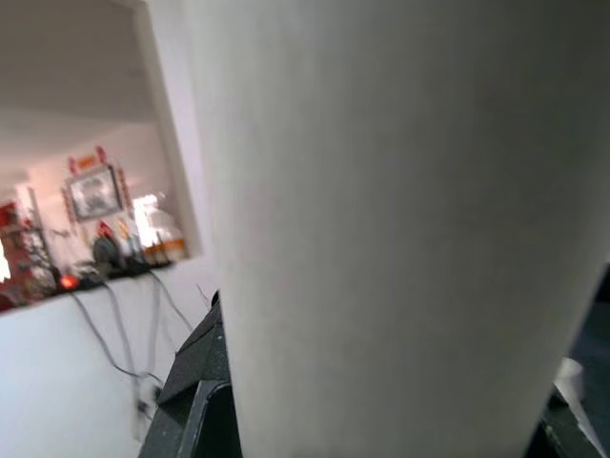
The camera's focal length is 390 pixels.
<question>What's the depth to the surface at (555, 23)? Round it. Don't use digits.</question>
<answer>three centimetres</answer>
<question>How far does the surface at (255, 95) lie from the point of view of this shot? Round it. Don't use digits.</question>
<answer>four centimetres</answer>
<question>Depth of the surface at (374, 167) from the viewer? Round it. Don't use digits.</question>
<answer>four centimetres</answer>
